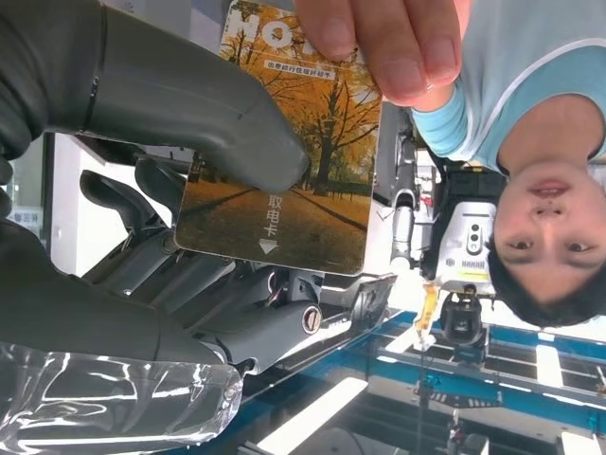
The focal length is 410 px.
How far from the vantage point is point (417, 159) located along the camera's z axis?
2.039m

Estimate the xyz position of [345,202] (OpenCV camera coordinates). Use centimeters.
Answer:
(1.3, -0.8, 12.5)

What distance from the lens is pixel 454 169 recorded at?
6.333 feet

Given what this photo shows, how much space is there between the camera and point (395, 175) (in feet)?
6.483

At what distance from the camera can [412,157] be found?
201.5 cm

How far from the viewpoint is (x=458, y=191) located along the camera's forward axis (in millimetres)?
1929

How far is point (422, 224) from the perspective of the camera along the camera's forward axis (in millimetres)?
2024

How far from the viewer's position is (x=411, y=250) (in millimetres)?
2020

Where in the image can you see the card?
[324, 204]

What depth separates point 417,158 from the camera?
6.688 feet
